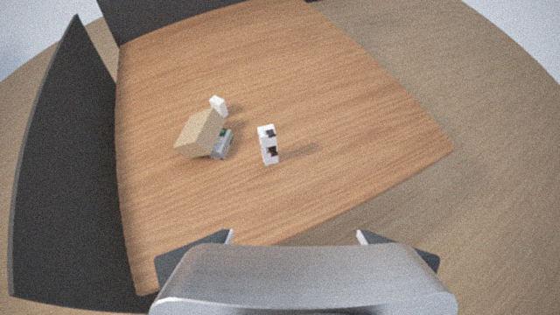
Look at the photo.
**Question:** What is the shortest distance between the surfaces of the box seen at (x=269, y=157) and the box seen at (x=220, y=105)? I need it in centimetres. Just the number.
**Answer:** 16.4

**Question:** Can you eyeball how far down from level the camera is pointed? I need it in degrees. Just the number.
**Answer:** 58

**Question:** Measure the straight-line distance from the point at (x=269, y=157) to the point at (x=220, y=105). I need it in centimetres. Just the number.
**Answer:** 19.4

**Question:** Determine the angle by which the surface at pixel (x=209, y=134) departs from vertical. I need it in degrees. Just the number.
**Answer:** 31

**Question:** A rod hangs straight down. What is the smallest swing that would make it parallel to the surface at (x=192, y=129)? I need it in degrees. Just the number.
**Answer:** 59

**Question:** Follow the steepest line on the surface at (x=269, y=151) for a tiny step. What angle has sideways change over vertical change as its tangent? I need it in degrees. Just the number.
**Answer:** 0

